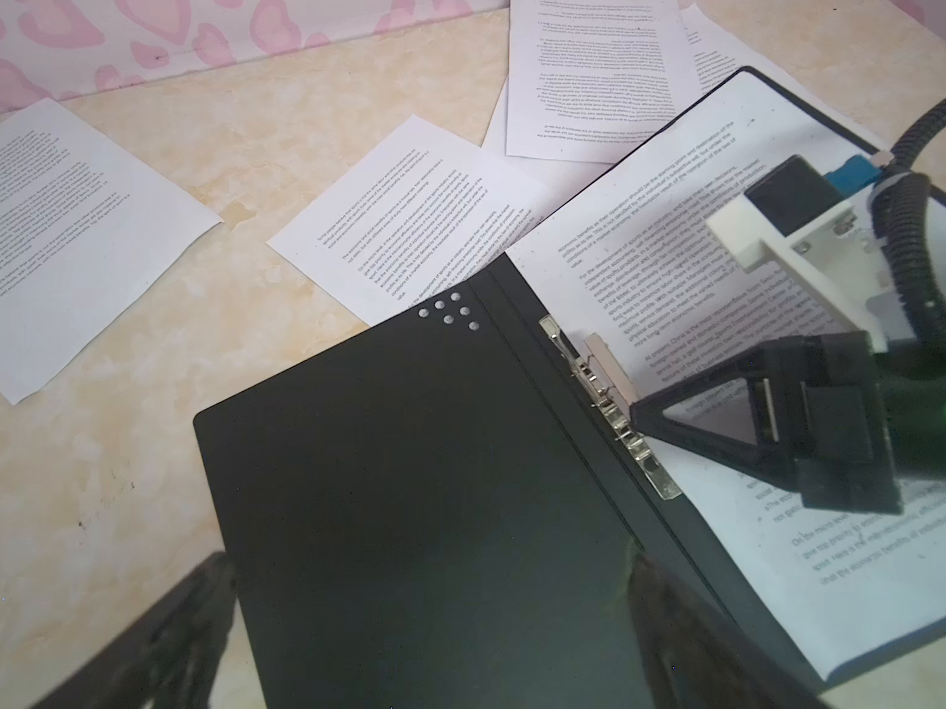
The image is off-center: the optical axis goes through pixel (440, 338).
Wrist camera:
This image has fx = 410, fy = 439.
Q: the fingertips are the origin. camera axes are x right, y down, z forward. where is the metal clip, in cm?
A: 15.0, 3.5, 16.5
